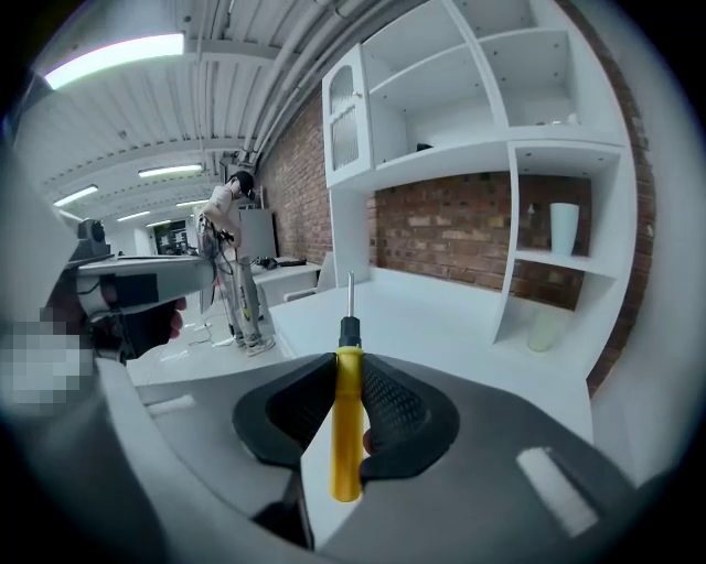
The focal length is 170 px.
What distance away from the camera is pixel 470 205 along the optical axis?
559 mm

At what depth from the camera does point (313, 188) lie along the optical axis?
1.453 metres

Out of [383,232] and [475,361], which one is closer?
[475,361]

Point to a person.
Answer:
(227, 258)

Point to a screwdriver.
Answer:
(345, 423)

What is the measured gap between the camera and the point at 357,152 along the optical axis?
54.8 centimetres

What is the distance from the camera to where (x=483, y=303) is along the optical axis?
0.524 meters

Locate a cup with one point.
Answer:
(563, 227)

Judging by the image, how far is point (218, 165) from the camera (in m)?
2.668

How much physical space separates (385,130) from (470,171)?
0.355 metres

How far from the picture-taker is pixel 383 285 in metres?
0.878

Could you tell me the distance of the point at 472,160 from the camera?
1.186 ft

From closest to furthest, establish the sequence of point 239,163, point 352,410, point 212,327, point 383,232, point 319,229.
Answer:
point 352,410 < point 383,232 < point 319,229 < point 212,327 < point 239,163

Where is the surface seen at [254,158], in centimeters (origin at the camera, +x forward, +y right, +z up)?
(235.4, -169.8, 215.5)

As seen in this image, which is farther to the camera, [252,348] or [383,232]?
[252,348]

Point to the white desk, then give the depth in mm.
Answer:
(442,324), 484 mm

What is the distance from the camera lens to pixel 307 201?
1.594m

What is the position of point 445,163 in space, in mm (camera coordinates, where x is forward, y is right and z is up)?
(421, 303, 363)

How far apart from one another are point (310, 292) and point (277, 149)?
7.441ft

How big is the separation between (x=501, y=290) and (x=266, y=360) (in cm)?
176.0

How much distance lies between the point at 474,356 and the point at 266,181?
3568 mm
